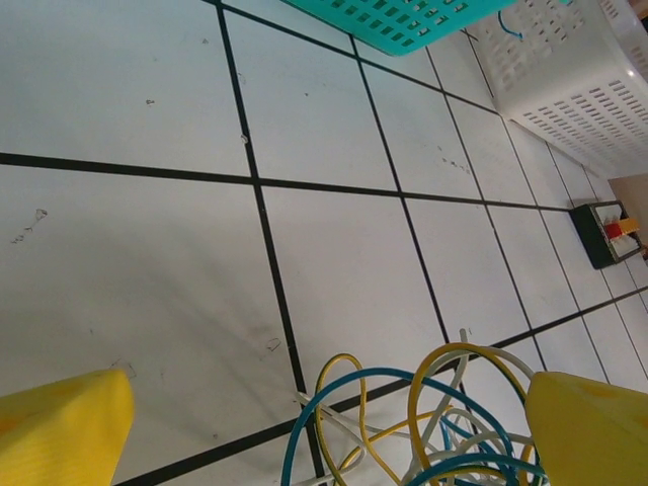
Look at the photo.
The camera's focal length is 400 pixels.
[request] Horizontally speaking, is the teal basket @ (397, 27) right of the tool tip?
[reply] yep
[request] Shift the hand to face the white basket @ (570, 81): how much over and up or down?
[reply] right 21.5 cm / up 4.6 cm
[request] How much further along its pointing direction must the tool tip go to reach the level of the white basket @ (570, 81)?
[reply] 30.8 cm
